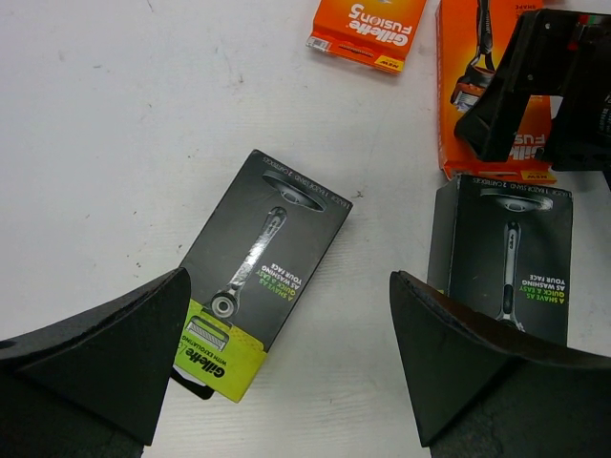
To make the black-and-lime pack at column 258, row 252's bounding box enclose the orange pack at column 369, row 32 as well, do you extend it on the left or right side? Right
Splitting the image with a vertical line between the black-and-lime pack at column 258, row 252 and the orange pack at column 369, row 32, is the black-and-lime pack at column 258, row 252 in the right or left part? Left
